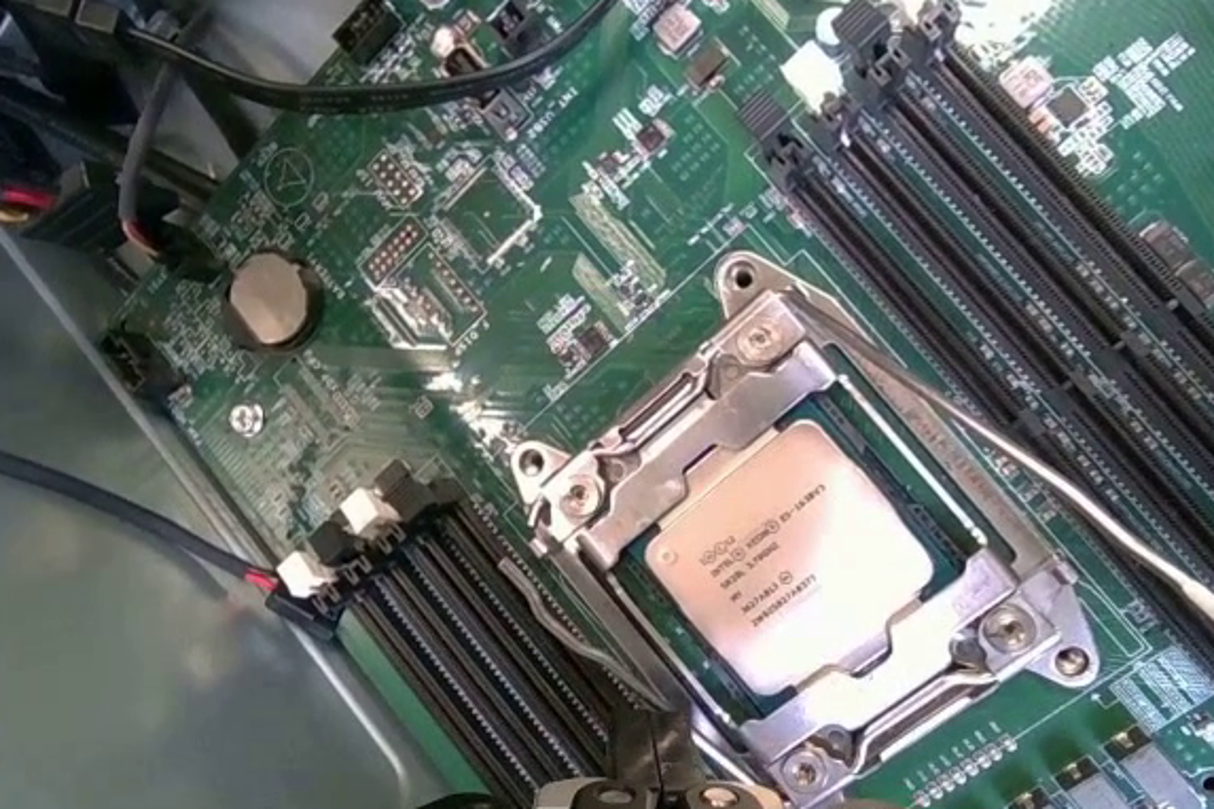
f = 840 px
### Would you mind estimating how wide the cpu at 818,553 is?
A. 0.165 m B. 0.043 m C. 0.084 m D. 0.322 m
B

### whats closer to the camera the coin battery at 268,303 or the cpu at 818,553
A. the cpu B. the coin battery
A

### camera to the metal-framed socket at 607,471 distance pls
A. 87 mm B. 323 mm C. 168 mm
C

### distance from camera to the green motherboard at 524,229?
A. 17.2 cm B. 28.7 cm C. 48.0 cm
A

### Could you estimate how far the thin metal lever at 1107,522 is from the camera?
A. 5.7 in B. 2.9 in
A

